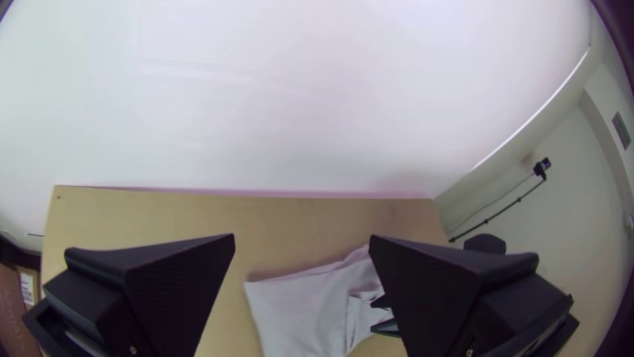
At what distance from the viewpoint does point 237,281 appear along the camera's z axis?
0.371 metres

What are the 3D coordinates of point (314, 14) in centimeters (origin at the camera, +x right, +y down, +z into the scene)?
(1.3, -18.7, 20.6)

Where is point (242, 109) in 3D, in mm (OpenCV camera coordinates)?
(-85, -102, 306)

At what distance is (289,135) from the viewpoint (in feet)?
1.256

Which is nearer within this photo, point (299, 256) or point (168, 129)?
point (168, 129)

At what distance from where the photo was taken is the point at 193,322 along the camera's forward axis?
62mm

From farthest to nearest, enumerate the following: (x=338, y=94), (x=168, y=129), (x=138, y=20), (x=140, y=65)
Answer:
(x=338, y=94) → (x=168, y=129) → (x=140, y=65) → (x=138, y=20)

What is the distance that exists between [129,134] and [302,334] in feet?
1.388

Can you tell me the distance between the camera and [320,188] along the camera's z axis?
57.0cm

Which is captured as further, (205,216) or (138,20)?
(205,216)

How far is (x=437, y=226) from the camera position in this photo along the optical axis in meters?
0.782

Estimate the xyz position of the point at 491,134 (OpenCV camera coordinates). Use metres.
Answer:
(0.677, -0.168, 0.596)

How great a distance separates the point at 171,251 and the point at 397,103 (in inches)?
16.25

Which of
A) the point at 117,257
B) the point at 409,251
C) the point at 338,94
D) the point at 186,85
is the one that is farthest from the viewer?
the point at 338,94

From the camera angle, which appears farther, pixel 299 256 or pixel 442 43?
pixel 299 256

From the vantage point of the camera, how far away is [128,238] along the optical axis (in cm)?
30.7

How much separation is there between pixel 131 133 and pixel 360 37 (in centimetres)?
35.1

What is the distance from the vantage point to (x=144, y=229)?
0.334 metres

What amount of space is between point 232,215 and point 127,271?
0.416m

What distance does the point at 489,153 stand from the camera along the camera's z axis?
2.540 feet

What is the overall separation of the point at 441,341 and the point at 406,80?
377mm

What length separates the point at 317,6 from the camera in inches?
7.79

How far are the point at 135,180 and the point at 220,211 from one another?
18.5 cm
